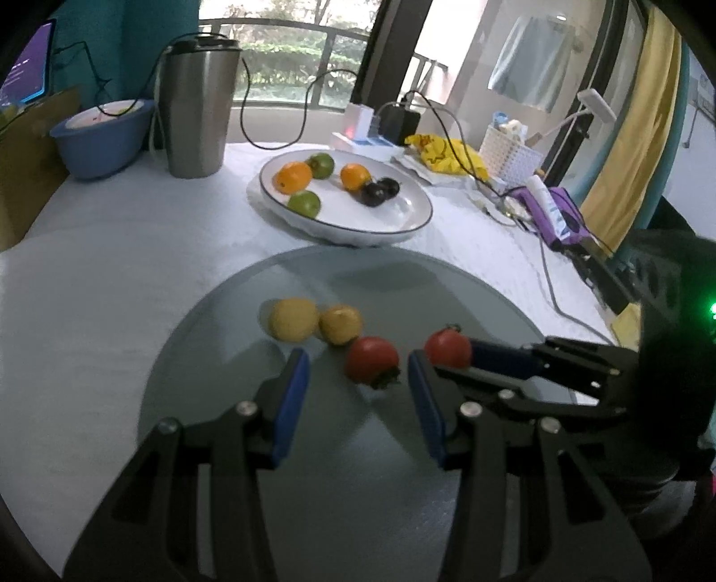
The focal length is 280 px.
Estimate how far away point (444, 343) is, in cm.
14.6
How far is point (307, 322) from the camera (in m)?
0.144
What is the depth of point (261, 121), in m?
1.436
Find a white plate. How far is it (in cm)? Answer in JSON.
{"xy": [341, 207], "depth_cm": 26.7}
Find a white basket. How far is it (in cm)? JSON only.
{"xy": [508, 160], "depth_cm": 40.8}
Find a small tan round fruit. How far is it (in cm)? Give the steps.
Position in the image: (294, 318)
Edges: (269, 320), (317, 320)
Span in pixels = 317 − 269 = 48 px
Actual span ≈ 2.6 cm
Depth = focal length × actual span / span in pixels = 280 × 2.6 / 48 = 15.2 cm
